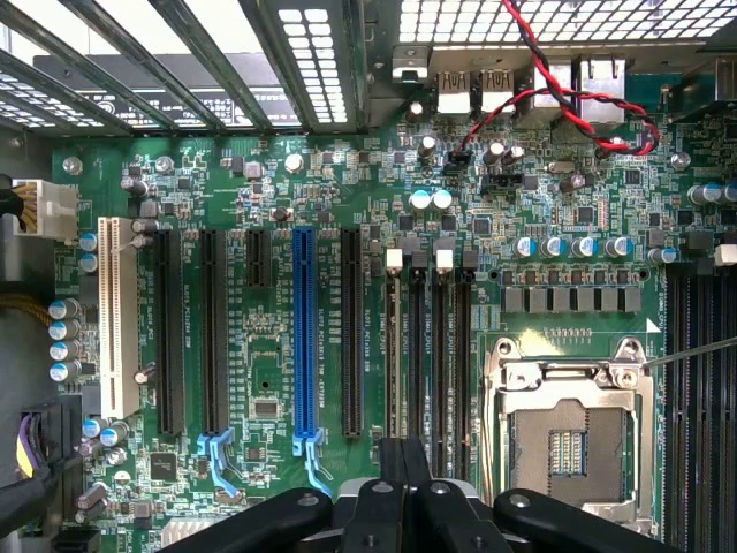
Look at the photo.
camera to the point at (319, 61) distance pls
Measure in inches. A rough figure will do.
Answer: Approximately 5 in
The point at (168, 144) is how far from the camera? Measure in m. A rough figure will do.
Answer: Approximately 0.20 m
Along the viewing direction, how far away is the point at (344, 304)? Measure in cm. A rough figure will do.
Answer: Approximately 20 cm
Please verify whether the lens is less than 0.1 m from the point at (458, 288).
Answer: No
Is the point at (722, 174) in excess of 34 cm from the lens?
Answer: No
